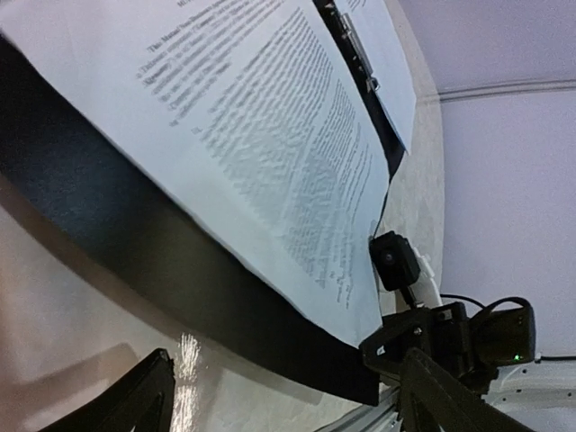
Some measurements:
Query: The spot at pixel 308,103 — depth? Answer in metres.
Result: 0.204 metres from the camera.
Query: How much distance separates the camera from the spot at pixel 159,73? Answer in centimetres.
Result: I'd estimate 11.4 centimetres.
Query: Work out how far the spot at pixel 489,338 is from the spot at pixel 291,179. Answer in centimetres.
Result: Roughly 25.4 centimetres in a straight line.
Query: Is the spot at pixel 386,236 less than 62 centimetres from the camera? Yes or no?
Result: Yes
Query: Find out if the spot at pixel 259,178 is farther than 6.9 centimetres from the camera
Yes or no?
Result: Yes
